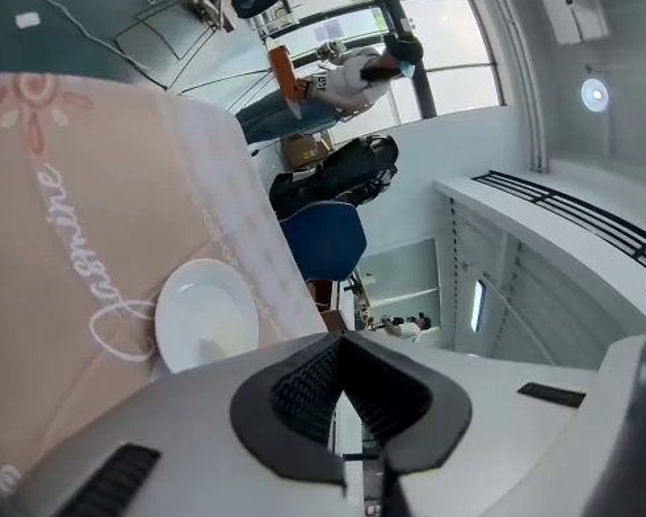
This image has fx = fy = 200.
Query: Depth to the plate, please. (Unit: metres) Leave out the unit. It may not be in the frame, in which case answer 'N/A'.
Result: 0.20
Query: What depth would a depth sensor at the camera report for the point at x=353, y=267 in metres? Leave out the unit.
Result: 1.06
